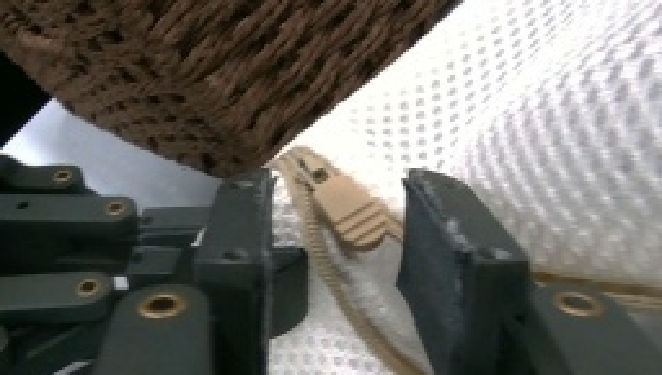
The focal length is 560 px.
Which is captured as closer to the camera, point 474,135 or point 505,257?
point 505,257

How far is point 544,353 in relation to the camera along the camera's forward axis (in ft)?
0.217

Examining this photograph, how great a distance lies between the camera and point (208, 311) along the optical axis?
0.223ft

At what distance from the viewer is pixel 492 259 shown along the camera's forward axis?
0.243 feet

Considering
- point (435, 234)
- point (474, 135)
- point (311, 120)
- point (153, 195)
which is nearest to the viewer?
point (435, 234)

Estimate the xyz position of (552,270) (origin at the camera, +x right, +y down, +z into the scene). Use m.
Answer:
(0.036, 0.014, 0.094)

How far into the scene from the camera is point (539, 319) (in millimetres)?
69

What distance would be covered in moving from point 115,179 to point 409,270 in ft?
0.799

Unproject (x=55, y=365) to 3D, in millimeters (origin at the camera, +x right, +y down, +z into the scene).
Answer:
(-50, 33, 99)

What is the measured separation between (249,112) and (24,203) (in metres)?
0.075

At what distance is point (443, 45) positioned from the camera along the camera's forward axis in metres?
0.140

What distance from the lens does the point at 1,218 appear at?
0.131 m

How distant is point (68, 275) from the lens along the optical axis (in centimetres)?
11.8

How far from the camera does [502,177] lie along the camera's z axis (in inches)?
3.87

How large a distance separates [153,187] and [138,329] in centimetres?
22.4

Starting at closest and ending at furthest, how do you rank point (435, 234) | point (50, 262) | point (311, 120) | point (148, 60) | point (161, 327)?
1. point (161, 327)
2. point (435, 234)
3. point (50, 262)
4. point (148, 60)
5. point (311, 120)

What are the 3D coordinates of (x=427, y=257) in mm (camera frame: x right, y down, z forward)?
(15, 11, 87)

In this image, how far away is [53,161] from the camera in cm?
35.3

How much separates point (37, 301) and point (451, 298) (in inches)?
3.30

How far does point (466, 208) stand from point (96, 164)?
11.04 inches

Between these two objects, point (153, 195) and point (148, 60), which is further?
point (153, 195)

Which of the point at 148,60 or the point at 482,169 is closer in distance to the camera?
the point at 482,169

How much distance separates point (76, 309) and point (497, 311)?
0.082m
